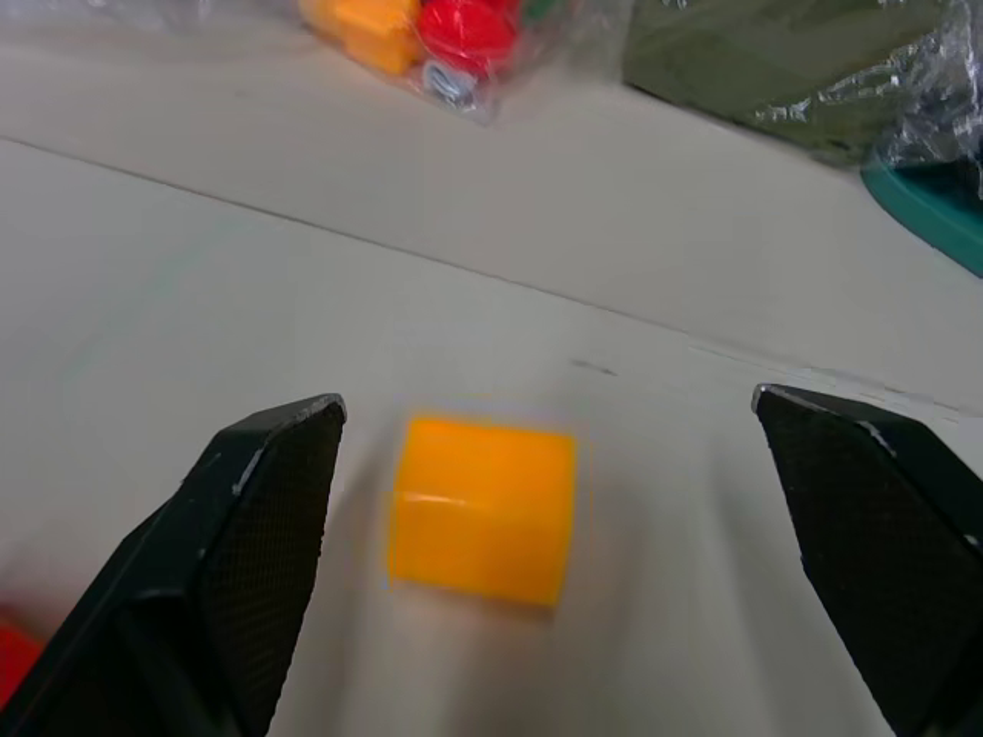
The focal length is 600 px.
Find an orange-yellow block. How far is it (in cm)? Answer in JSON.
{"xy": [479, 508], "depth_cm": 9.9}
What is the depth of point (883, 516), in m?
0.068
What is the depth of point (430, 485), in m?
0.101
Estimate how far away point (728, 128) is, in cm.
29.5
